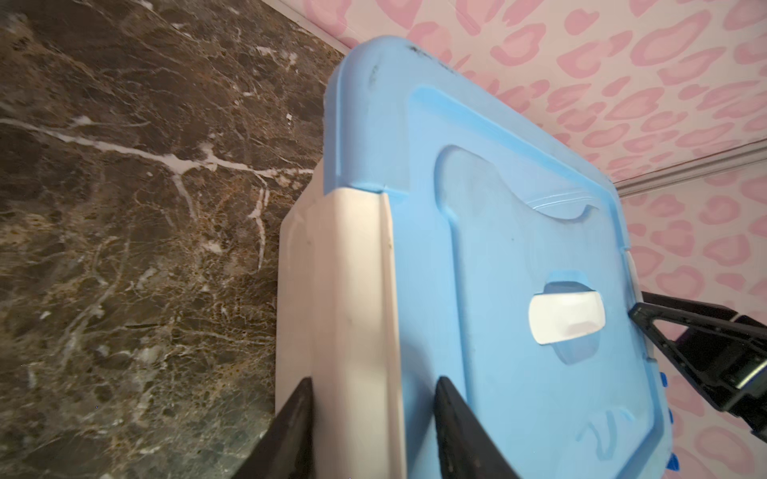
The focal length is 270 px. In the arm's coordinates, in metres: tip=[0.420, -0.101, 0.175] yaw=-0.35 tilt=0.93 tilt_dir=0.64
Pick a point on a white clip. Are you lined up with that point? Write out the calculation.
White clip: pixel (353, 310)
Going straight down, the gripper lands at: (371, 394)
Gap right in the image ~ -0.019 m
Gap up in the image ~ 0.026 m
Image right, in the arm's axes = (cos(yaw), sin(yaw)) = (cos(-0.35), sin(-0.35)) = (0.939, -0.343)
Image up, in the arm's axes = (-sin(yaw), cos(yaw)) = (0.343, 0.939)
Move = gap right * image right + gap up * image up = -0.019 * (0.939, -0.343) + 0.026 * (0.343, 0.939) = (-0.009, 0.031) m
New position = tip + move = (0.420, -0.101) + (-0.009, 0.031) = (0.411, -0.070) m
Distance to move = sqrt((-0.009)**2 + 0.031**2) = 0.032 m
Lined up (within 0.02 m)? 0.032 >= 0.02, so no
